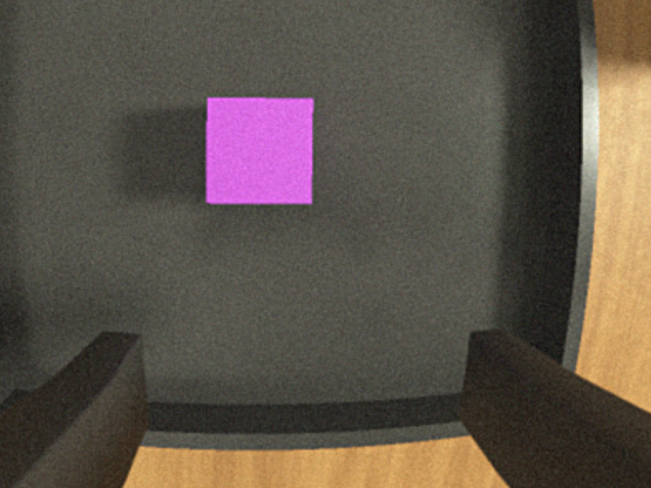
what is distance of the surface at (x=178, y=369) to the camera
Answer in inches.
around 7.6in
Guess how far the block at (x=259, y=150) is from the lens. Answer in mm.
around 148mm
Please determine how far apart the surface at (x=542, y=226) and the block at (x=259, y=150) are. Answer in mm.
around 120mm
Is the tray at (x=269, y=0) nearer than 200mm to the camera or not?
yes
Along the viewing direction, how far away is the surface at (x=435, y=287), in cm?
around 19.7cm
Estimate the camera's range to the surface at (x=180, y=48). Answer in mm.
around 168mm
